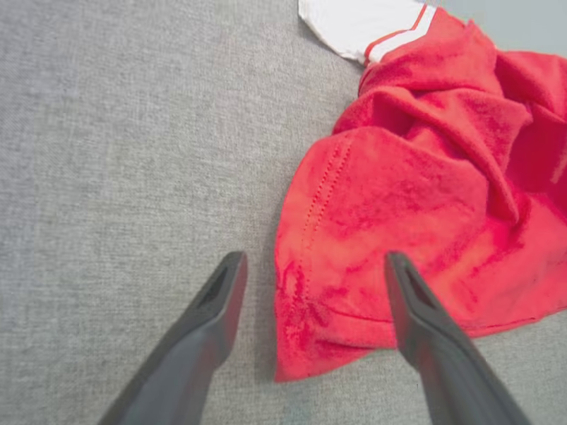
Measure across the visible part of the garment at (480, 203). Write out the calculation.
True size: about 17.0 cm
Opposite edges: (479, 29), (482, 336)
Size in pixels = sqrt((482 - 479)^2 + (336 - 29)^2) = 307 px
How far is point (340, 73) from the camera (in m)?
0.218
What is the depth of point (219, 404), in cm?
12.6
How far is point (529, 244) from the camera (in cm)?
20.2
